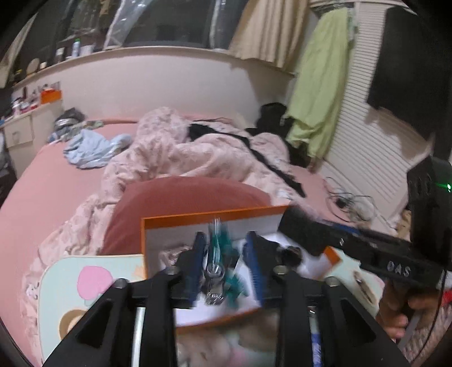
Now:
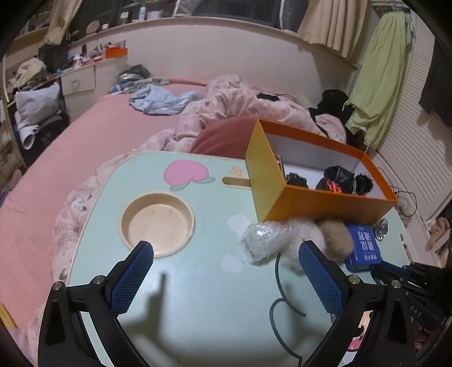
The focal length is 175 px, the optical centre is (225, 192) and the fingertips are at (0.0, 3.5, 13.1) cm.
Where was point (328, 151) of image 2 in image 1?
[239, 221]
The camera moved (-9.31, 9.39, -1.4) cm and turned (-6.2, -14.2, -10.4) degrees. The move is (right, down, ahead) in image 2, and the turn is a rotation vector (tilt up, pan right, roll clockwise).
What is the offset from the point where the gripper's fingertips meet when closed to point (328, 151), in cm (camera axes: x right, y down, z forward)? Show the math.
In image 1: (239, 221)
Lens distortion: too large to triangulate
Depth by eye ~ 25.1 cm
Right of the camera ~ 17.2 cm
Down from the camera ~ -6.9 cm
Offset = (right, down, depth) - fingertips = (17.2, -6.9, 25.1) - (0.0, 3.5, 13.1) = (17.2, -10.4, 12.0) cm
Between the fingers? no
